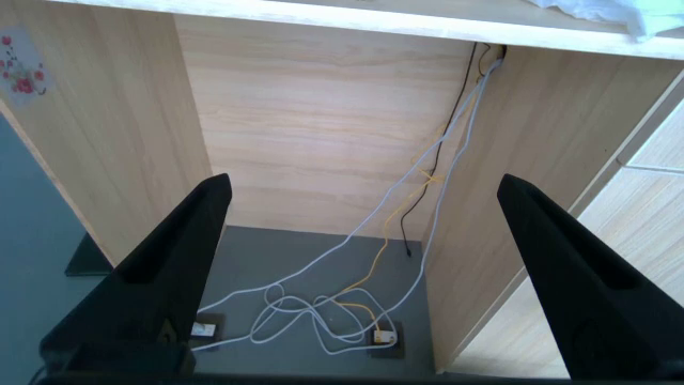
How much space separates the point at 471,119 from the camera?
91.8 centimetres

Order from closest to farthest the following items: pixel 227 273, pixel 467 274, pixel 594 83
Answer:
pixel 594 83 → pixel 467 274 → pixel 227 273

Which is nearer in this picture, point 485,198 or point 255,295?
point 485,198

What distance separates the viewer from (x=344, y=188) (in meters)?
1.159

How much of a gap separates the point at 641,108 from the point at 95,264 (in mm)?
1392

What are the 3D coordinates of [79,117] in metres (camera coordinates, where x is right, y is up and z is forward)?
(-0.419, 0.135, 0.561)

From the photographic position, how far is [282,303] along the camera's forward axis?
3.744 feet

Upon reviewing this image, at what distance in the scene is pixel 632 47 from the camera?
339 millimetres

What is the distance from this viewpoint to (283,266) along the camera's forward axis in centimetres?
121.8

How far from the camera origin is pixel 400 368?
41.41 inches

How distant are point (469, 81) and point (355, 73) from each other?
0.280 meters

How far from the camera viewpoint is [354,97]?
3.034 ft

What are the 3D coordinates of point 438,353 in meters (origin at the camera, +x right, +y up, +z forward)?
(0.280, -0.441, 1.029)

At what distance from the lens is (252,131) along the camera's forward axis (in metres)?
1.016

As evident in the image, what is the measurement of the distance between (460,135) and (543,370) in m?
0.657

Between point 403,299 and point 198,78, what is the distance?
33.34 inches

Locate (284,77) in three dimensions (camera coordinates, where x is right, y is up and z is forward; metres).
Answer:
(-0.146, 0.314, 0.894)

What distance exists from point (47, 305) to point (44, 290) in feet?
0.198

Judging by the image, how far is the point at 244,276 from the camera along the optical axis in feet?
3.894

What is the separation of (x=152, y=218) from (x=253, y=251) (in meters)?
0.480

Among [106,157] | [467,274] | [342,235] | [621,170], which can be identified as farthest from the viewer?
[342,235]

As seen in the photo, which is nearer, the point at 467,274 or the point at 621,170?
the point at 621,170

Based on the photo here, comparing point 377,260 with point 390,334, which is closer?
point 390,334
